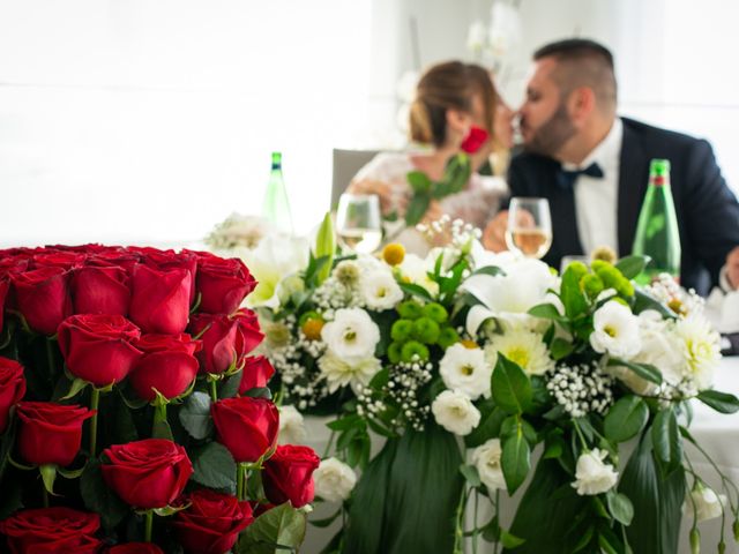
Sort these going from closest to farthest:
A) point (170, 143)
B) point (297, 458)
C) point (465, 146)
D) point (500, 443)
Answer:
point (297, 458)
point (500, 443)
point (465, 146)
point (170, 143)

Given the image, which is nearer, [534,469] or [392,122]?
[534,469]

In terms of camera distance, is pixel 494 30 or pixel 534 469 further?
pixel 494 30

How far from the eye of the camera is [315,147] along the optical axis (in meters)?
3.71

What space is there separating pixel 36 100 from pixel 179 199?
63 centimetres

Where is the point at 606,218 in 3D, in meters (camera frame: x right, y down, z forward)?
(0.65, -0.16, 2.74)

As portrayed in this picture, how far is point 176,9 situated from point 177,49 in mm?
127

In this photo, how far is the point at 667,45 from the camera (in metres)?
3.51

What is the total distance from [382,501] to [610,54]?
246 cm

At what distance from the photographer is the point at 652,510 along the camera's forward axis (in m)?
0.91

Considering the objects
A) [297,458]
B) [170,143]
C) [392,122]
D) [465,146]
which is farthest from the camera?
[392,122]

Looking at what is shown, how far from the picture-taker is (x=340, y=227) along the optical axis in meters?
1.47

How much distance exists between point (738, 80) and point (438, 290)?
273cm

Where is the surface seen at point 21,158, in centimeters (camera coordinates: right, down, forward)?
(-93, -32, 266)

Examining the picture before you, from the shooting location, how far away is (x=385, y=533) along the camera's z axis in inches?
35.4

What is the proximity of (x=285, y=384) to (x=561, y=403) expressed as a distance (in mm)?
276

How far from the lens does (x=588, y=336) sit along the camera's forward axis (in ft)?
3.02

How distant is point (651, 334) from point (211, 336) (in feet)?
1.80

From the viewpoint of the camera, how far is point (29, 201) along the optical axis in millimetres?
2678

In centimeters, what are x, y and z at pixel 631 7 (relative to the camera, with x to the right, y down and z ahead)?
(95, -98, 362)

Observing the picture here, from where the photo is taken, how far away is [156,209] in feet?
10.2

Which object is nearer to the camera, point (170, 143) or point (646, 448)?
point (646, 448)

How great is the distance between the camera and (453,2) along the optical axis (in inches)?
160
